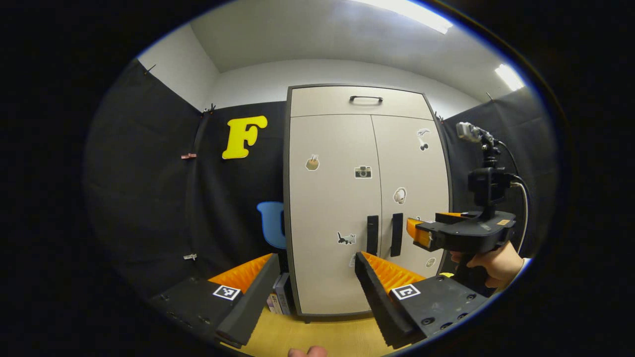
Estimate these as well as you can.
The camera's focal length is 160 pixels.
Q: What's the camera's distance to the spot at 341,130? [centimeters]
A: 45.2 centimeters from the camera.
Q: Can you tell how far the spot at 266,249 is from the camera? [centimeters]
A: The camera is 82.6 centimeters from the spot at 266,249.
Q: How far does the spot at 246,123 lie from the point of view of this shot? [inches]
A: Roughly 35.6 inches.
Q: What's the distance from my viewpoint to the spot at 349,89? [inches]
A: The spot at 349,89 sits about 19.0 inches away.
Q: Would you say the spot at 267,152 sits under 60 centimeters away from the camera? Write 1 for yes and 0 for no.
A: 0
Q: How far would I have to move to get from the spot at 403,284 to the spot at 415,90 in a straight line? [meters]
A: Approximately 0.735 meters.
